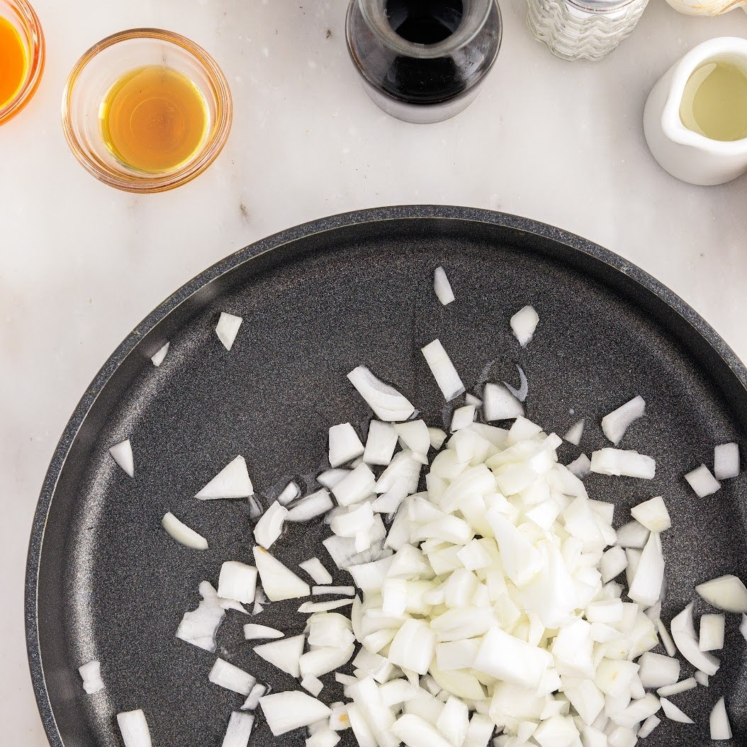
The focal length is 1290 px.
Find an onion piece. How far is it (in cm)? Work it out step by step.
Location: (692, 642)
Edges: (677, 616), (708, 673)
Apparent size = √((708 − 677)² + (673 − 616)²) = 65 px
Real size ≈ 2.4 cm
Distance from the camera = focal length × real size ÷ apparent size = 1290 × 2.4 ÷ 65 = 47.6 cm
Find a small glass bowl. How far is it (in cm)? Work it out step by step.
Location: (110, 72)
Edges: (63, 125), (226, 81)
Apparent size = √((226 − 63)² + (125 − 81)²) = 169 px
Real size ≈ 6.3 cm
Distance from the camera = focal length × real size ÷ apparent size = 1290 × 6.3 ÷ 169 = 48.1 cm
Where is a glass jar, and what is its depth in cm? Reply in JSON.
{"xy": [422, 23], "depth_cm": 46.3}
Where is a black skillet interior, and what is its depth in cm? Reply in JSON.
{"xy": [283, 438], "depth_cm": 48.1}
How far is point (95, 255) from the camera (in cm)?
49.3
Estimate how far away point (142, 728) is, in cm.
47.8
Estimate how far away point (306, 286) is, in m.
0.48
